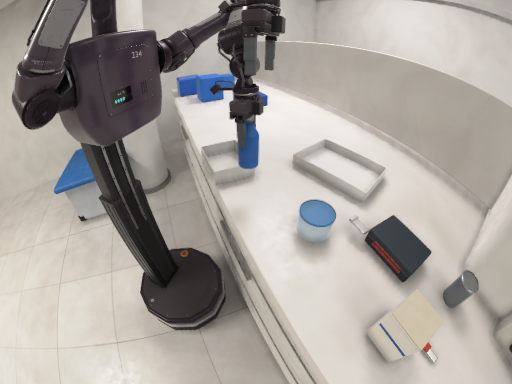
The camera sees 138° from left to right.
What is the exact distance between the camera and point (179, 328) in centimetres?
102.1

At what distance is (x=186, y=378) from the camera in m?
0.849

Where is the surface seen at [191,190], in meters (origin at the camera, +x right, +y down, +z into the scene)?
(-0.685, -0.016, 2.188)

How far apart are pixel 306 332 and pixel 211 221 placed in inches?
56.92

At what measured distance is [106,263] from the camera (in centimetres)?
141.8

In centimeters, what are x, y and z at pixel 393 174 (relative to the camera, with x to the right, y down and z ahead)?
(64.5, -8.2, 85.2)

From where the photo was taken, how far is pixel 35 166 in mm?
2071

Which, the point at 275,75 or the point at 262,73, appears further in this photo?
the point at 262,73

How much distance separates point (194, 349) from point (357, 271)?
110.9 cm

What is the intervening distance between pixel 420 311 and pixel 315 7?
13.504ft

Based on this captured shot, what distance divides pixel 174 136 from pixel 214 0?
2149 millimetres

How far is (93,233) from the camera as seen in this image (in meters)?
1.649

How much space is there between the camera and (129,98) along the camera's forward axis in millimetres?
425

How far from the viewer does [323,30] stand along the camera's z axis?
266.8cm

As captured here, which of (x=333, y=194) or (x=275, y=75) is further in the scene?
(x=275, y=75)

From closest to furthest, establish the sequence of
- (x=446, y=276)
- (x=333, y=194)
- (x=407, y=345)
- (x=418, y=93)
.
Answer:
(x=407, y=345) → (x=446, y=276) → (x=333, y=194) → (x=418, y=93)

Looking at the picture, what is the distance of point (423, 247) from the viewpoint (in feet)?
1.522

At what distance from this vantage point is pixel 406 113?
95.7 centimetres

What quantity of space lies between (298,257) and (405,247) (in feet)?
1.007

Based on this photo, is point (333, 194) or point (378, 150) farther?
point (378, 150)

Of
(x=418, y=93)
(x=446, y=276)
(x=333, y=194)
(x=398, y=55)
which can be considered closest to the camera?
(x=446, y=276)

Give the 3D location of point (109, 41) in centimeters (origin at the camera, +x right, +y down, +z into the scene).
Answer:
(-32.4, -33.3, 30.6)

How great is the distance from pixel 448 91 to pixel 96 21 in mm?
1403
